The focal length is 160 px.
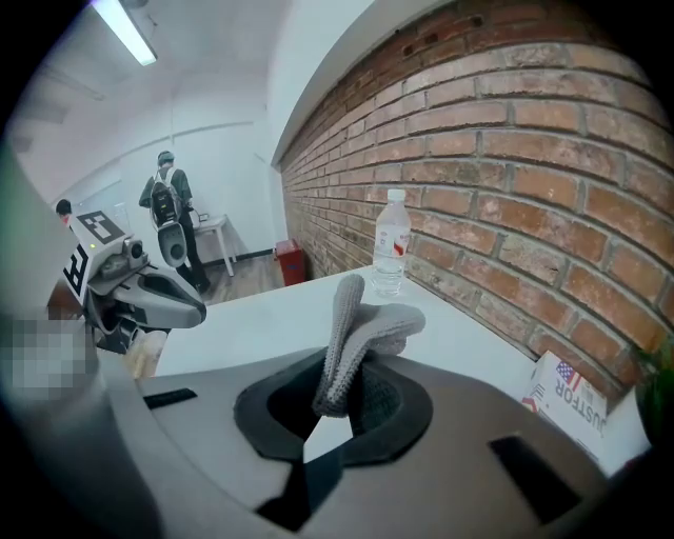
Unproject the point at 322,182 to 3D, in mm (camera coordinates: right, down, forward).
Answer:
(-92, -479, 826)

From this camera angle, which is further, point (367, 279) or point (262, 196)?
point (262, 196)

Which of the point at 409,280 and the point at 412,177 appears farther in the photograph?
the point at 409,280

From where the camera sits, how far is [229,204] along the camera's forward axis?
2059 mm

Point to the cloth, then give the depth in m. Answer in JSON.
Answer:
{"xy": [353, 338], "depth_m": 0.091}

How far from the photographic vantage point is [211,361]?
19.9 cm

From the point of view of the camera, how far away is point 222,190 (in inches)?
76.00

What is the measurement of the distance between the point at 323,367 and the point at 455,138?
0.413 m

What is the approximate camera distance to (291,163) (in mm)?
1426

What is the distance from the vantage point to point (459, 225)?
270 mm

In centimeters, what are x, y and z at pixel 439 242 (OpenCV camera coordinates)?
(22.6, -5.7, 32.1)

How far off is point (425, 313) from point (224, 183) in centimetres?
282.1

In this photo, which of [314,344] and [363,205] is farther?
[363,205]

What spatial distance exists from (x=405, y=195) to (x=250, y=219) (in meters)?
2.550

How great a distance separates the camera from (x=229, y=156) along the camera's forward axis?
5.777 feet

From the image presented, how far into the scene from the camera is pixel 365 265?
24.43 inches

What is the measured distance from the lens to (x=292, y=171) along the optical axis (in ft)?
4.655

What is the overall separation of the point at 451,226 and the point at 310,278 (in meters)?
1.422
